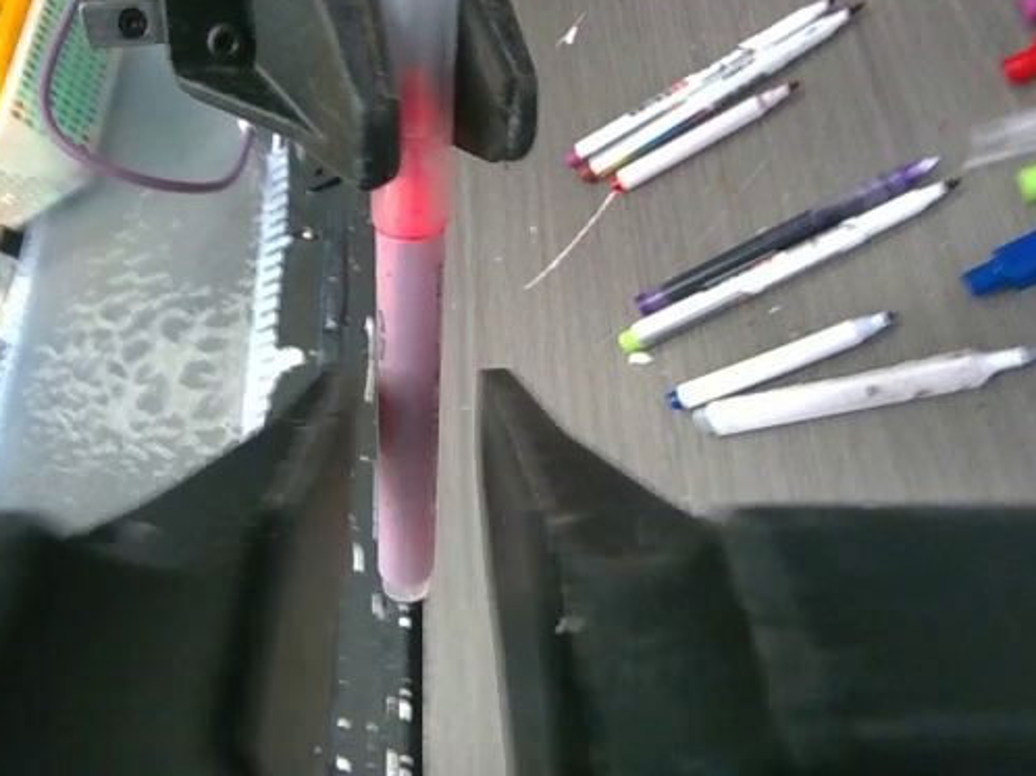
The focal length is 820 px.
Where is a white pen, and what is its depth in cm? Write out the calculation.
Location: (851, 234)
Opposite edges: (621, 345), (958, 181)
Size in pixels = sqrt((958 - 621)**2 + (345 - 181)**2) = 375 px
Actual size ~ 13.4 cm
Distance from the camera = focal length * actual size / size in pixels = 820 * 13.4 / 375 = 29.3 cm
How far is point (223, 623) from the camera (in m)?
0.052
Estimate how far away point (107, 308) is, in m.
0.654
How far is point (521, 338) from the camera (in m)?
0.385
